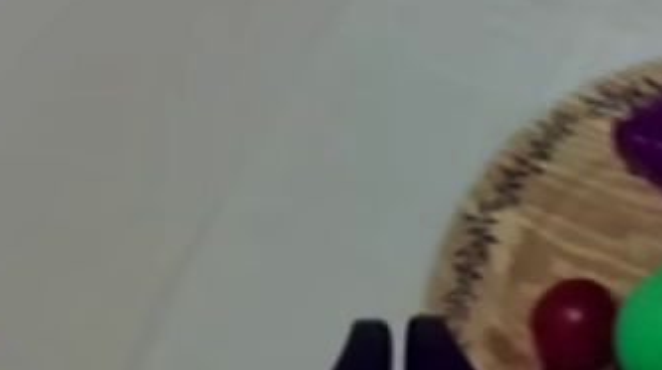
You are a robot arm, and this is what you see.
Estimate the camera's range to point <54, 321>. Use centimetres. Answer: It's about 57.5 cm away.
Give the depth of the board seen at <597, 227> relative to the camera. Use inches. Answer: Estimated at 18.3 in.
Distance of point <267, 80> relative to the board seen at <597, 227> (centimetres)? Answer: Around 31.9 cm.
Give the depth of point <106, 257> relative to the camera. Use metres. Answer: 0.595 m, roughly.
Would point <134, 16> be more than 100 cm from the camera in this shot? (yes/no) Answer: no
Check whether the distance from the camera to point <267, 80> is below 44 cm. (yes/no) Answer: no
